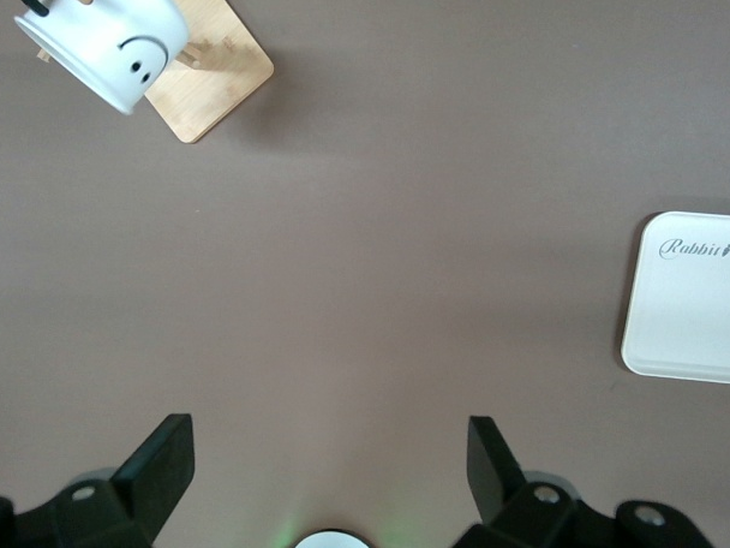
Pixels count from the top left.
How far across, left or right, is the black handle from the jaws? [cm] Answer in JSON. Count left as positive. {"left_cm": 21.6}
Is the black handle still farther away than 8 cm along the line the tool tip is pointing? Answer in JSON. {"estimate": true}
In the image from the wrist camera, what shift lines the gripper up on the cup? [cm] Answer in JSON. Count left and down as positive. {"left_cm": 16.5, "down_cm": -21.0}
